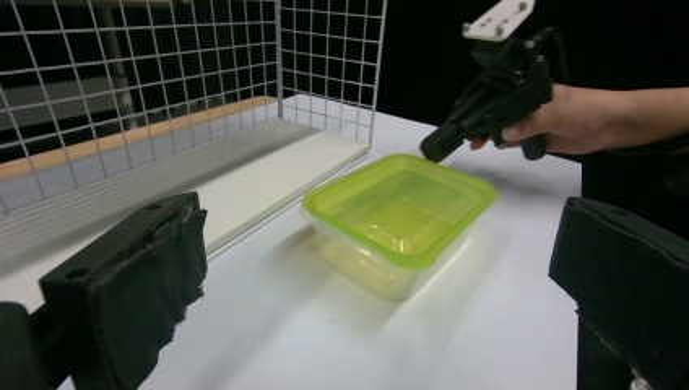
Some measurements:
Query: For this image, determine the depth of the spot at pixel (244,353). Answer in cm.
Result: Estimated at 20.8 cm.
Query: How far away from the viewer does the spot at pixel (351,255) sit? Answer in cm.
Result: The spot at pixel (351,255) sits about 29.3 cm away.
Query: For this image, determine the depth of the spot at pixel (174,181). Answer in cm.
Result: That's 34.7 cm.
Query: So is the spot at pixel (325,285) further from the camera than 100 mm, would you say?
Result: yes
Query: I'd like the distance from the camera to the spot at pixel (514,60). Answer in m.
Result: Maybe 0.311 m.
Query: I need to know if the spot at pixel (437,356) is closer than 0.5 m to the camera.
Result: yes
